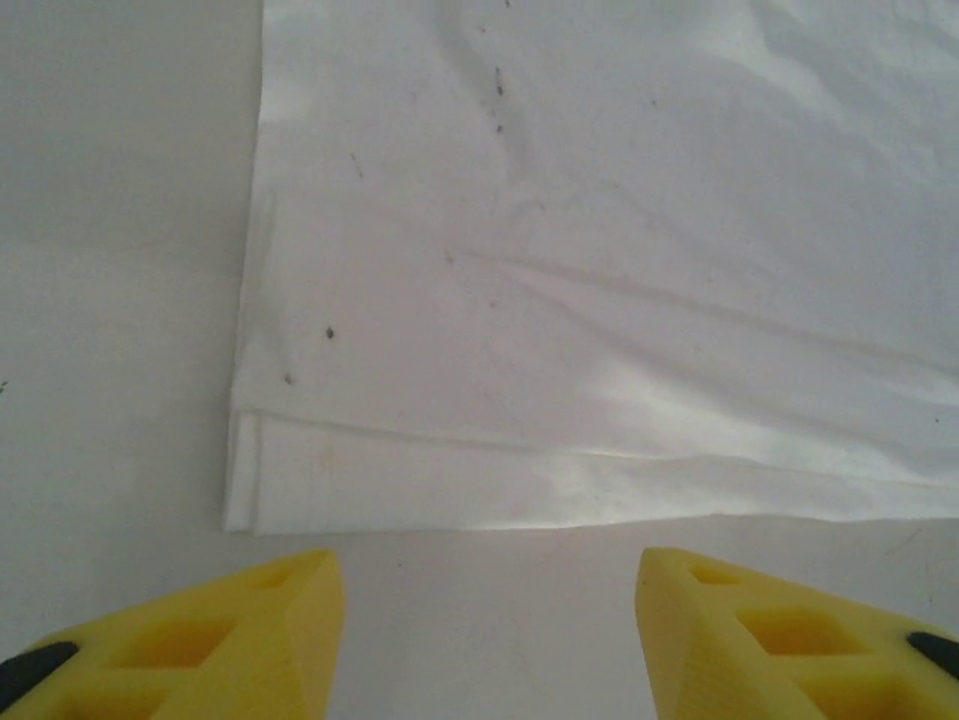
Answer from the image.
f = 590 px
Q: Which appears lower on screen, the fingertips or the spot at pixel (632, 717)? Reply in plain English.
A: The spot at pixel (632, 717) is lower in the picture.
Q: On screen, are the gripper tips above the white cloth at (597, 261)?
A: No.
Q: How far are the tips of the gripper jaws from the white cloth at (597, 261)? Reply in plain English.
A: 0.159 m, roughly.
